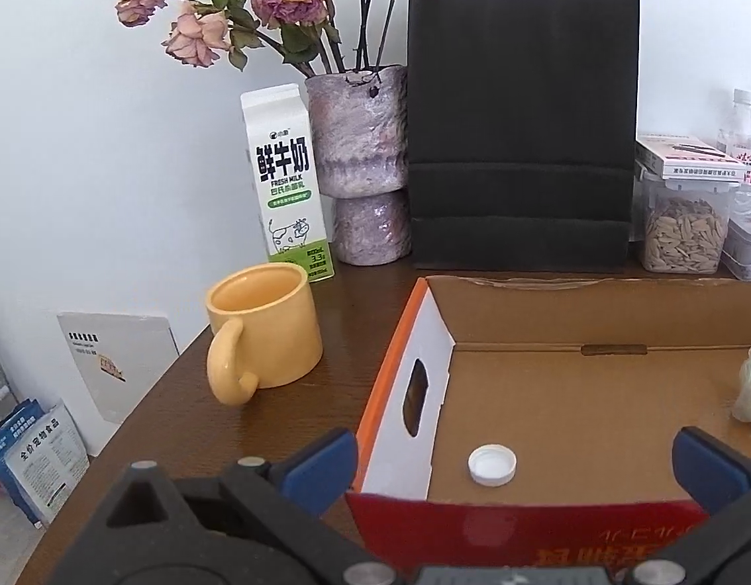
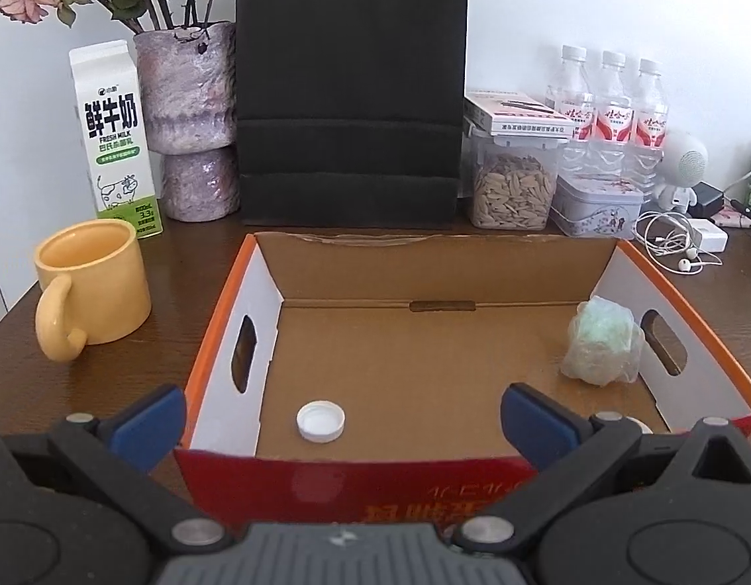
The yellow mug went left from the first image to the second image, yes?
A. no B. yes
B
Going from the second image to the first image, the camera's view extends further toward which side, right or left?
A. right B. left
B
